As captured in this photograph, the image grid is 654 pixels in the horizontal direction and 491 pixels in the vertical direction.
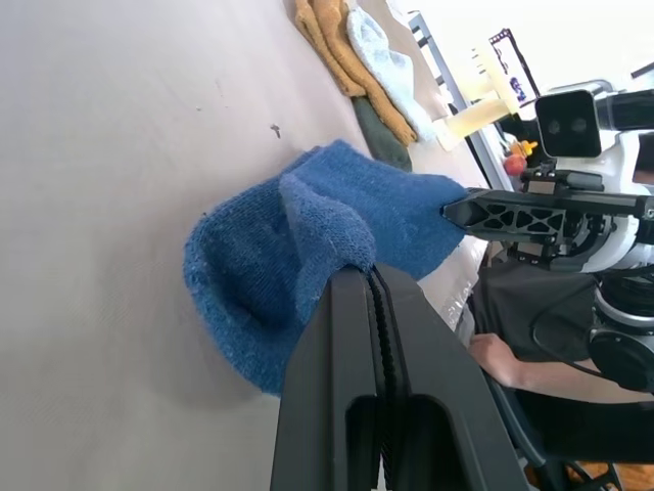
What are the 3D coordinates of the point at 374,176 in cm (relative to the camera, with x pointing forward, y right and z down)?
(21.0, 2.5, -3.6)

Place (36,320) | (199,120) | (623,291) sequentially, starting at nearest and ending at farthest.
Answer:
(36,320) → (199,120) → (623,291)

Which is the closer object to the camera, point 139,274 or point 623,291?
point 139,274

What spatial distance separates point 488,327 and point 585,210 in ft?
2.617

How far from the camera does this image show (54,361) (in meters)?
0.100

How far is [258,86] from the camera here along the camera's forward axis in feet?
0.758

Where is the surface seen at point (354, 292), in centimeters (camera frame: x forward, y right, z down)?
(8.1, 0.5, 0.9)

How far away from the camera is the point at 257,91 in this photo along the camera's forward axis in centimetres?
22.9

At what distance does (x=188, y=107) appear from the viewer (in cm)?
17.8

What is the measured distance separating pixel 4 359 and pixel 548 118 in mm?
273

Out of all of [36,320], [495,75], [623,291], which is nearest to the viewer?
[36,320]

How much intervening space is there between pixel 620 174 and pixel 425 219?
11.8cm

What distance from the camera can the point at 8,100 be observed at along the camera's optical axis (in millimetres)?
117

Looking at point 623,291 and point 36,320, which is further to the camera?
point 623,291

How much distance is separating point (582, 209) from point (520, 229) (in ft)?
0.105

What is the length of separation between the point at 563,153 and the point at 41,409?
27.3cm

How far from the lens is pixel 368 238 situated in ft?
0.328

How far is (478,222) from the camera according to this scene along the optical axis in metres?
0.225

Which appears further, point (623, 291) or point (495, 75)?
point (495, 75)

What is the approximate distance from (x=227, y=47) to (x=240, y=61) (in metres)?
0.010

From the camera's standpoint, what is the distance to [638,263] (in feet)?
0.848

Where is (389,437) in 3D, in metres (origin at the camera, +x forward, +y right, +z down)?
(0.064, 0.010, 0.031)

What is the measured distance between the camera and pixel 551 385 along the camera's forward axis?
2.550ft
